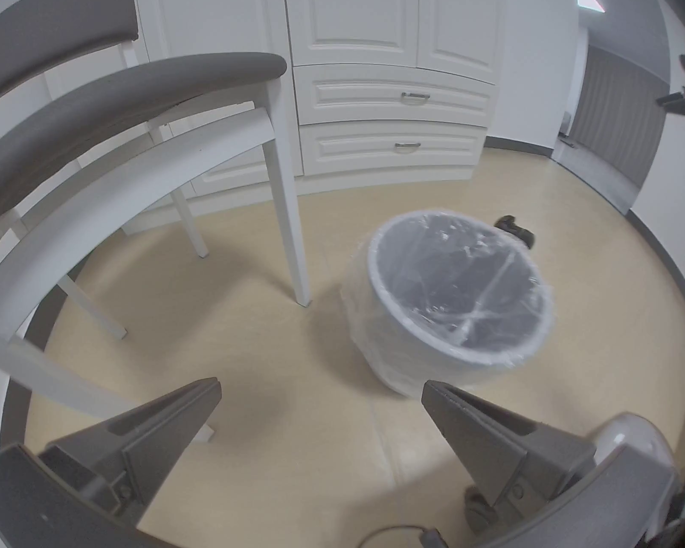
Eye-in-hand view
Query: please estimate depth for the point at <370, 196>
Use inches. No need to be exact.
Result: 32 in
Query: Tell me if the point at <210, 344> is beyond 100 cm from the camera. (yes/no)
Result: no
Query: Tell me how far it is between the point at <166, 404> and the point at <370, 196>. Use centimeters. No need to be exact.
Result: 85 cm
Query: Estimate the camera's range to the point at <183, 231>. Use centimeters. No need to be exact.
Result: 68 cm
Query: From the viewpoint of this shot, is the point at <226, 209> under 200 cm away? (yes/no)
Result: yes
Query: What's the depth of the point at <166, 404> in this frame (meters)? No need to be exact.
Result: 0.06 m
